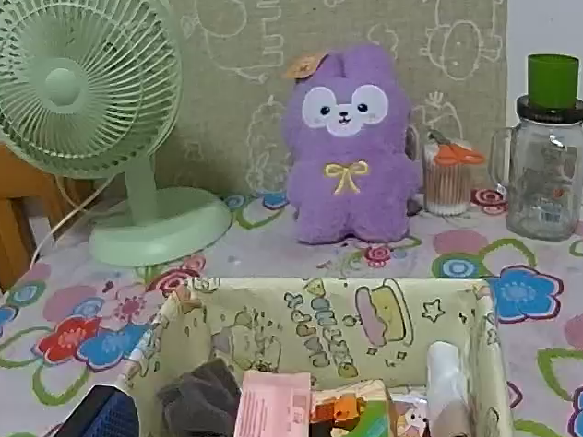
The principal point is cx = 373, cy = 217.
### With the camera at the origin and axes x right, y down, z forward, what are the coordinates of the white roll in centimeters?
(4.1, 9.2, 29.3)

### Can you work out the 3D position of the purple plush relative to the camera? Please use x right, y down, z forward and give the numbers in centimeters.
(-2.2, -7.8, 57.1)

